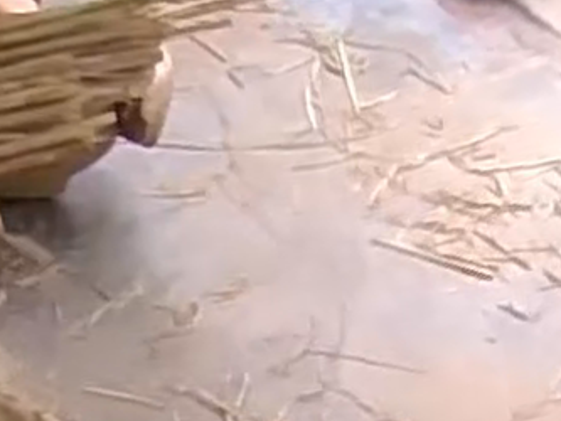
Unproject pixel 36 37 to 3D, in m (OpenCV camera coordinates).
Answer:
(-0.127, -0.091, 0.677)

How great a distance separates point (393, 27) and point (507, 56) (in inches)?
6.55

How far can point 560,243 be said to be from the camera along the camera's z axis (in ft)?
4.513

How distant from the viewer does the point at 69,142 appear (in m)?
0.648

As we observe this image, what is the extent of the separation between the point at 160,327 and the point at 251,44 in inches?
20.82

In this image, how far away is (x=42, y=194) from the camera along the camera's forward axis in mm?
1405

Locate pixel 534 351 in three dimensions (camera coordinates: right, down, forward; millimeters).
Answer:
(264, 146, 1246)

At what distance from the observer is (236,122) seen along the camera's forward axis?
1.551 meters

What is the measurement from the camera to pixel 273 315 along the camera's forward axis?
1284 millimetres

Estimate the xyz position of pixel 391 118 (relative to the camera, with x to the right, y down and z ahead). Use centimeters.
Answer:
(14.3, -11.8, 157.4)

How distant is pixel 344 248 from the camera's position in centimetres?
137.1

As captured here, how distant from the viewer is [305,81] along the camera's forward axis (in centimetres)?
162.7

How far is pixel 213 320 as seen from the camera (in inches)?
50.51

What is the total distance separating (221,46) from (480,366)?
0.626 meters

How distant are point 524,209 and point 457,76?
30.1 centimetres

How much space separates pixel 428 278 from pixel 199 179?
31.2 centimetres

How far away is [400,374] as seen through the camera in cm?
122.3

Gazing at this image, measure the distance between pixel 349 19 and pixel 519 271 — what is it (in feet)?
1.795
